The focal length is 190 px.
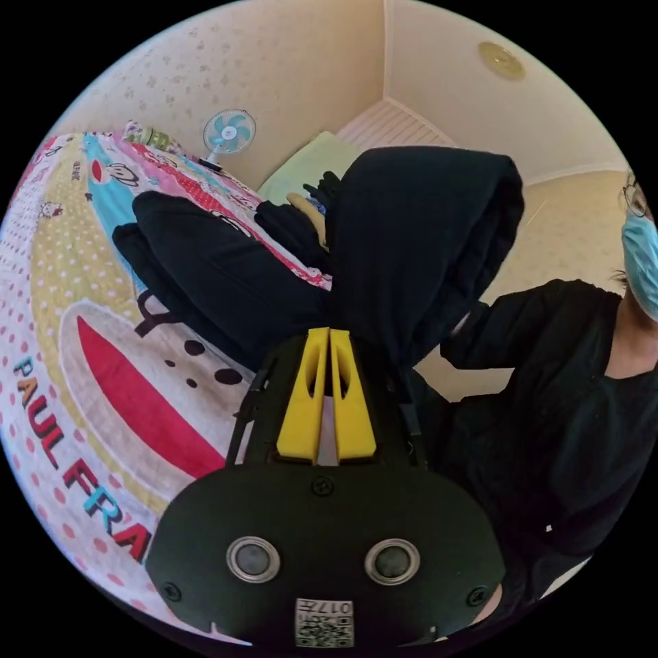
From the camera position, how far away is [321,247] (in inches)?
23.63

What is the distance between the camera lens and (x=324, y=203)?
0.60m

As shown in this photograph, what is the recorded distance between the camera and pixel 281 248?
515 millimetres
